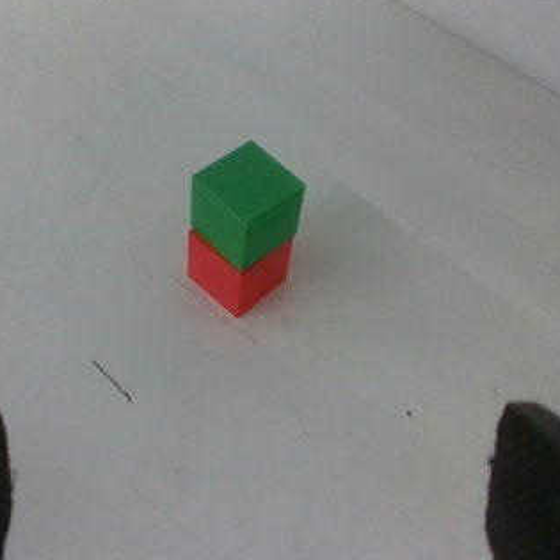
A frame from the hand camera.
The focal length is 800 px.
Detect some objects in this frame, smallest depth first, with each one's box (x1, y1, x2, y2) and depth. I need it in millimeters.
1. green cube: [190, 140, 306, 272], 471 mm
2. red cube: [188, 229, 293, 316], 526 mm

